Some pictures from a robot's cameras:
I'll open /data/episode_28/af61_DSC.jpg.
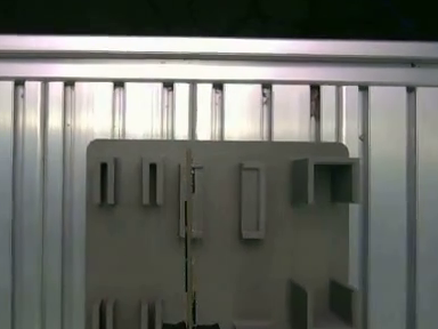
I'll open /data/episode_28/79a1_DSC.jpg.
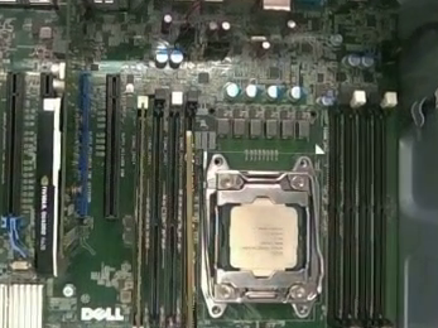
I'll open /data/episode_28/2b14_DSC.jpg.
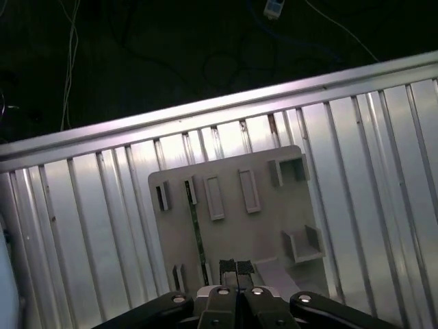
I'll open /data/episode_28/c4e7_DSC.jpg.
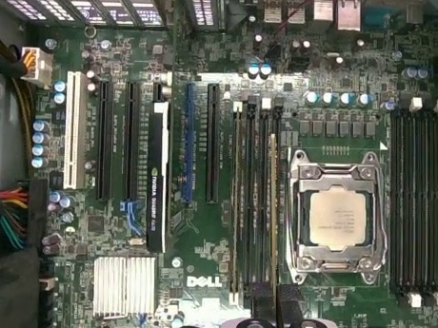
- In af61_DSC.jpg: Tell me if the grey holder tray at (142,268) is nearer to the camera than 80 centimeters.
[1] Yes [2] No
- 1
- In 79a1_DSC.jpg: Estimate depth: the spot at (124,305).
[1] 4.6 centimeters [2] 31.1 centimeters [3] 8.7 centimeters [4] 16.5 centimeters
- 2
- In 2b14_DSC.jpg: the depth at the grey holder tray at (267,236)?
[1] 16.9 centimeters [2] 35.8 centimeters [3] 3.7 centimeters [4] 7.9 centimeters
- 2
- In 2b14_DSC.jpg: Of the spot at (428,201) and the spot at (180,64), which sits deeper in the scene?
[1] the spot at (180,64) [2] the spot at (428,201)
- 1
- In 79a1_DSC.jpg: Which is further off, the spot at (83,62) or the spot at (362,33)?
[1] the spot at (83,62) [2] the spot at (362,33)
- 2
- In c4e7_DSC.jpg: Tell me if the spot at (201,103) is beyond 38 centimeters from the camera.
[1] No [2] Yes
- 1
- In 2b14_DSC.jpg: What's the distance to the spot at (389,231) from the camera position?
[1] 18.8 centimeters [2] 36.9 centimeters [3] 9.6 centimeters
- 2
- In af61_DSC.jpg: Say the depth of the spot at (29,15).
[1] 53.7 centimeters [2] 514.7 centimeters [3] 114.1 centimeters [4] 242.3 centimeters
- 3
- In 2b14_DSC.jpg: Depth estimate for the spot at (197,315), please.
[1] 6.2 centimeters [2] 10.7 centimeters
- 2
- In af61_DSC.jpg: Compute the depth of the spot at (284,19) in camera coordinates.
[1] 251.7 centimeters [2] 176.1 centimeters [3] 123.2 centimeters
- 3
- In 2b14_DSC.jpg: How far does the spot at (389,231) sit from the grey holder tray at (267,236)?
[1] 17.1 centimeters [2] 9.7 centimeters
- 1
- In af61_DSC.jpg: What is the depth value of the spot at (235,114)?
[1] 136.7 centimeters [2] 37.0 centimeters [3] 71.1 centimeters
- 2
